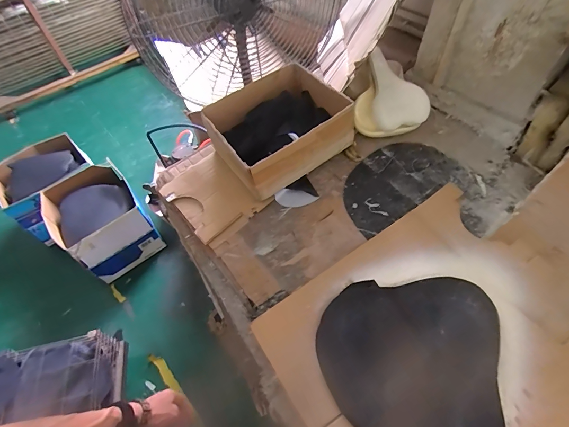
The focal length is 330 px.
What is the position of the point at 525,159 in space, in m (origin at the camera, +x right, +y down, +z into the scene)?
(0.650, -0.145, 0.884)

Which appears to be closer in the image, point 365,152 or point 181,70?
point 365,152

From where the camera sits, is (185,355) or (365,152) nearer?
(365,152)

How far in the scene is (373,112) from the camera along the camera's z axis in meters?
0.94

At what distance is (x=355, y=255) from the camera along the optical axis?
0.78 m

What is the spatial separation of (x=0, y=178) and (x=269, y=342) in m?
1.90

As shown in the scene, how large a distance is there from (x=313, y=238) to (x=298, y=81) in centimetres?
48.3

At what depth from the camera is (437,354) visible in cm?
61.8

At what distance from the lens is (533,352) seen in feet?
2.06

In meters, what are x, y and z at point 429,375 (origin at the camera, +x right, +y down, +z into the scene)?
(0.269, 0.299, 0.606)

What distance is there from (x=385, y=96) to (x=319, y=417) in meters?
0.82

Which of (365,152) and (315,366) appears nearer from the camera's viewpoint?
(315,366)

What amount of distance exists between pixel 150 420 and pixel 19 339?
1573mm

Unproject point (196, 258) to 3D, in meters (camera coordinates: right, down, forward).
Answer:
(-0.225, 0.115, 0.839)

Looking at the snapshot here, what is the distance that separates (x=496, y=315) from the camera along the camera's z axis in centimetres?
66.4

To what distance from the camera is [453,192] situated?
0.82m

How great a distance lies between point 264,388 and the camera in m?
0.67

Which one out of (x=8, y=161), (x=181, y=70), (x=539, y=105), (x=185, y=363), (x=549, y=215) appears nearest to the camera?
(x=549, y=215)

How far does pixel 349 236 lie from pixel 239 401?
91.8 centimetres

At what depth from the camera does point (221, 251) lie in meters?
0.83

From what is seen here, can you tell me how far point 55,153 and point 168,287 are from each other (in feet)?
3.39

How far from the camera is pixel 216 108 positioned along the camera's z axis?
3.008 ft

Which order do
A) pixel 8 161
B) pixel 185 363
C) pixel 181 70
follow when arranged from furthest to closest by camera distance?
pixel 8 161 → pixel 185 363 → pixel 181 70
